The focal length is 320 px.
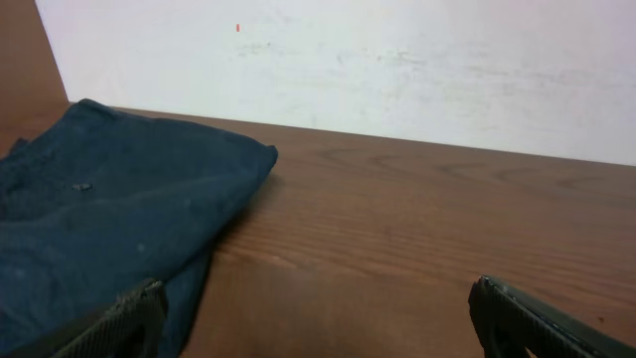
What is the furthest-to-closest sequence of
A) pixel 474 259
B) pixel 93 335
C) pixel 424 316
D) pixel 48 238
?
pixel 474 259
pixel 424 316
pixel 48 238
pixel 93 335

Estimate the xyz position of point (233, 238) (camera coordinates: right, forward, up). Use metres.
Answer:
(-0.094, 0.346, -0.063)

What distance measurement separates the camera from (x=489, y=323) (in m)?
0.09

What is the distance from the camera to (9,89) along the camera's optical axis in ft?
1.75

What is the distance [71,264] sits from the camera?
19.3cm

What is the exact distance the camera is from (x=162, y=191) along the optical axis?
28.0 cm

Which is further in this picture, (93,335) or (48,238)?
(48,238)

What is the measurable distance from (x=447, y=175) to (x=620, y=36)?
0.34 m

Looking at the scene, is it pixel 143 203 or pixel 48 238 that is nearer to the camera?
pixel 48 238

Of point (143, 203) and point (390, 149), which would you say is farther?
point (390, 149)

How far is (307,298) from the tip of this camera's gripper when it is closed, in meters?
0.21

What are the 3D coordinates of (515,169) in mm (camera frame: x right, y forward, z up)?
(329, 543, 17)

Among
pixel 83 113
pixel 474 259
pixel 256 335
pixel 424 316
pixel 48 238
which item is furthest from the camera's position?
pixel 83 113

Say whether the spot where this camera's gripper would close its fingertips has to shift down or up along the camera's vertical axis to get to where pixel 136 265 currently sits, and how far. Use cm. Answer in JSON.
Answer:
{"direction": "down", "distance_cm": 2.4}

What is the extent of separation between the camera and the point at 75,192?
0.29 meters

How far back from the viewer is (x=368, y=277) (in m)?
0.32

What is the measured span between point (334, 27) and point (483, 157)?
0.34 m

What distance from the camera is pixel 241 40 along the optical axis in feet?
1.78

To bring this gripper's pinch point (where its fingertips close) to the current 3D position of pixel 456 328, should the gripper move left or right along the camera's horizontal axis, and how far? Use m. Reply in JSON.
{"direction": "right", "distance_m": 0.118}

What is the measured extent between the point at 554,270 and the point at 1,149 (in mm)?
733

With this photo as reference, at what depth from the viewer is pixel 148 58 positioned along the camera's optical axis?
1.888ft

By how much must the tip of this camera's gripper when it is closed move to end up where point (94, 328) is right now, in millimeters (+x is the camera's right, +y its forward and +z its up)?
(-46, -29, 3)

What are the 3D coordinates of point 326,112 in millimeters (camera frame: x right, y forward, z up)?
(10, 596, 123)

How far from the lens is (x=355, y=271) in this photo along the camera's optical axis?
320 mm

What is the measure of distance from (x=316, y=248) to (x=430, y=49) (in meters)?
0.38

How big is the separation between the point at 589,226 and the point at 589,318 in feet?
0.59

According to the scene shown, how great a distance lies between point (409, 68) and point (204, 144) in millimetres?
364
